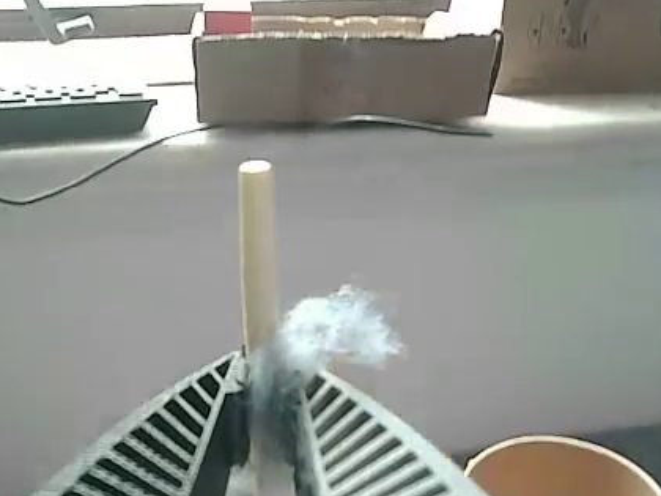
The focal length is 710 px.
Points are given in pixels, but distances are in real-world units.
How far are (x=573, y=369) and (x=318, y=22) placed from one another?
0.33 meters

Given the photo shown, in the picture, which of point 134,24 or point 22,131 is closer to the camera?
point 22,131

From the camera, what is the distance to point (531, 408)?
0.59m

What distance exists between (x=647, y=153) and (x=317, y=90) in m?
0.23

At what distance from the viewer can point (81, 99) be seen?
404 millimetres

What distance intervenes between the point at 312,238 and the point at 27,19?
1.419 feet

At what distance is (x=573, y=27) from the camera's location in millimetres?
511

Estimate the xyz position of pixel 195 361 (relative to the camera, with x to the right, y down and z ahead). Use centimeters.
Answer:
(-9.5, 8.0, 49.3)

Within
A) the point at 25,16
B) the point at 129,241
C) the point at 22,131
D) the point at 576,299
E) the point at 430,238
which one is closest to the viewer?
the point at 22,131

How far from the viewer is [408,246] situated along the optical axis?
0.50 meters

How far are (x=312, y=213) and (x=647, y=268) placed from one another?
0.27m

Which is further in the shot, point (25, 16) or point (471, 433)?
point (25, 16)

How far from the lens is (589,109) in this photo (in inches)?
19.53

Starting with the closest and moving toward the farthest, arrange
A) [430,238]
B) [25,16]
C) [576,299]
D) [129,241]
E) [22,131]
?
[22,131] → [129,241] → [430,238] → [576,299] → [25,16]

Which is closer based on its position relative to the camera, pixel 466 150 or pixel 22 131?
pixel 22 131

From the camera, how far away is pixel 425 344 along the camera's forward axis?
0.54m

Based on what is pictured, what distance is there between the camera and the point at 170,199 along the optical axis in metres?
0.43

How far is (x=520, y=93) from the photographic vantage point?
20.91 inches

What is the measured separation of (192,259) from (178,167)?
0.07 metres

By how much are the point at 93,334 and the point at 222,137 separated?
0.537 ft

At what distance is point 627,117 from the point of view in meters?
0.48

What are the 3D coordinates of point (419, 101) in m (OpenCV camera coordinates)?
(0.053, -0.087, 0.432)

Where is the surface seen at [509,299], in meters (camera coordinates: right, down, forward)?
(0.131, 0.039, 0.537)
